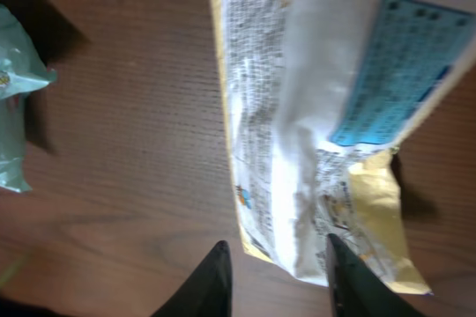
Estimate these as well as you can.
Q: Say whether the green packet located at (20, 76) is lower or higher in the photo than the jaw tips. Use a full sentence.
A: The green packet located at (20, 76) is higher in the photo.
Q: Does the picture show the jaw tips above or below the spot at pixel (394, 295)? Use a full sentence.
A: In the picture, the jaw tips are above the spot at pixel (394, 295).
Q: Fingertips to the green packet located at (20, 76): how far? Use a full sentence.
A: The green packet located at (20, 76) is located 15.9 cm from the end effector's fingertips.
